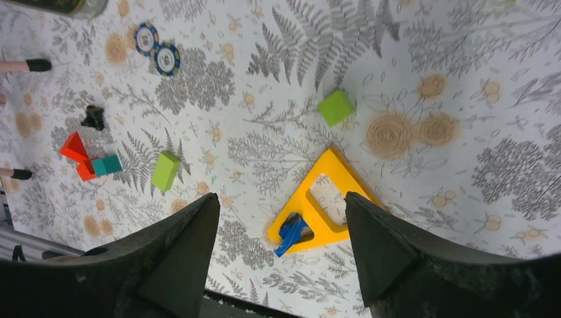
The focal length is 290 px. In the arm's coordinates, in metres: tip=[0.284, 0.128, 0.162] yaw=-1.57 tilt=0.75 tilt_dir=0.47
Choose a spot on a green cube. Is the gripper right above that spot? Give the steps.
Green cube: pixel (335, 107)
Spot straight below the gripper: (344, 147)
Error right in the picture ≈ -0.004 m
Error up in the picture ≈ 0.041 m
Picture right, in the arm's axes = (cos(yaw), sin(yaw)) = (cos(-1.57), sin(-1.57)) = (0.001, -1.000)
Picture up, in the arm's axes = (-sin(yaw), cos(yaw)) = (1.000, 0.001)
Move = error right · picture right + error up · picture up = -0.004 · (0.001, -1.000) + 0.041 · (1.000, 0.001) = (0.041, 0.004) m
Goal = tip + move = (0.284, 0.128) + (0.041, 0.004) = (0.325, 0.132) m
Length of the move = √(0.041² + 0.004²) = 0.041 m
Lined up (within 0.02 m)? 0.041 ≥ 0.02, so no
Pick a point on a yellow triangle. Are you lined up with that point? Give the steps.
Yellow triangle: pixel (330, 233)
Spot straight below the gripper: (344, 147)
Error right in the picture ≈ -0.008 m
Error up in the picture ≈ -0.091 m
Picture right, in the arm's axes = (cos(yaw), sin(yaw)) = (cos(-1.57), sin(-1.57)) = (0.001, -1.000)
Picture up, in the arm's axes = (-sin(yaw), cos(yaw)) = (1.000, 0.001)
Move = error right · picture right + error up · picture up = -0.008 · (0.001, -1.000) + (-0.091) · (1.000, 0.001) = (-0.091, 0.008) m
Goal = tip + move = (0.284, 0.128) + (-0.091, 0.008) = (0.193, 0.136) m
Length of the move = √((-0.091)² + 0.008²) = 0.091 m
Lined up (within 0.02 m)? 0.091 ≥ 0.02, so no
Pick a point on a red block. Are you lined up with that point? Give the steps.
Red block: pixel (73, 149)
Spot straight below the gripper: (344, 147)
Error right in the picture ≈ -0.411 m
Error up in the picture ≈ -0.025 m
Picture right, in the arm's axes = (cos(yaw), sin(yaw)) = (cos(-1.57), sin(-1.57)) = (0.001, -1.000)
Picture up, in the arm's axes = (-sin(yaw), cos(yaw)) = (1.000, 0.001)
Move = error right · picture right + error up · picture up = -0.411 · (0.001, -1.000) + (-0.025) · (1.000, 0.001) = (-0.025, 0.411) m
Goal = tip + move = (0.284, 0.128) + (-0.025, 0.411) = (0.259, 0.539) m
Length of the move = √((-0.025)² + 0.411²) = 0.412 m
Lined up (within 0.02 m)? 0.412 ≥ 0.02, so no
